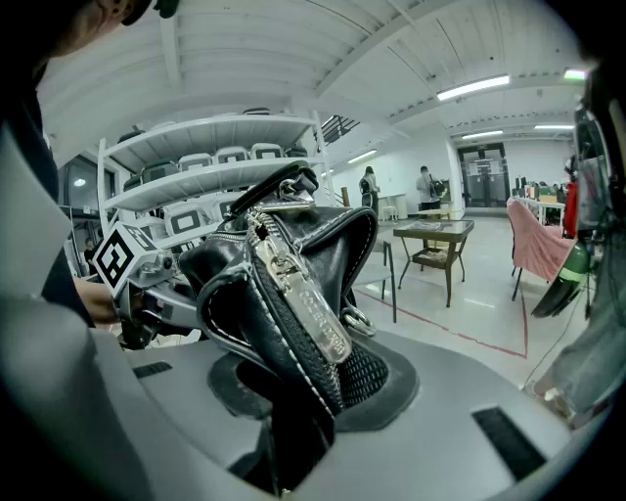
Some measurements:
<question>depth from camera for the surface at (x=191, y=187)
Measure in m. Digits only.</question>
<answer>1.06</answer>
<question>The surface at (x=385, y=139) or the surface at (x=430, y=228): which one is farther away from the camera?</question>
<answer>surface at (x=385, y=139)</answer>
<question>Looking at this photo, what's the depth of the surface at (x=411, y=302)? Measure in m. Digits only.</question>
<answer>1.24</answer>
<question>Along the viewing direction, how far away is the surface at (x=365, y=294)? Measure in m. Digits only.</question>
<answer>1.59</answer>
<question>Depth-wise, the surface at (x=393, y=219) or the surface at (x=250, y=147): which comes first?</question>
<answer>surface at (x=250, y=147)</answer>
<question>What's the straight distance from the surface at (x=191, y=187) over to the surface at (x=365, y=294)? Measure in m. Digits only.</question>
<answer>2.09</answer>
